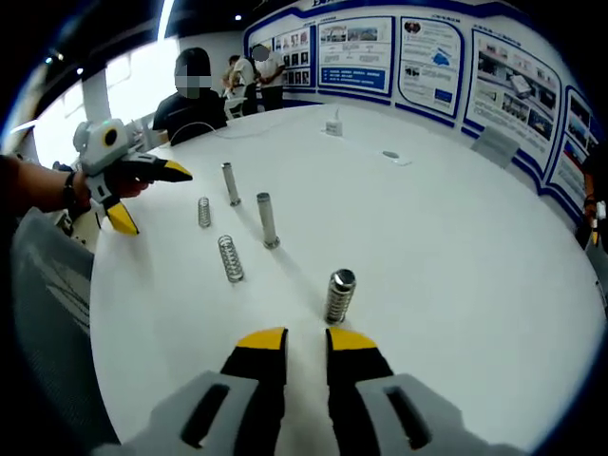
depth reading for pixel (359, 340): 8.1 centimeters
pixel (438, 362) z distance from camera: 10.9 centimeters
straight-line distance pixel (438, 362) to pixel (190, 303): 21.6 centimeters
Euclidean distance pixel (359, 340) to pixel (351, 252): 12.0 centimeters
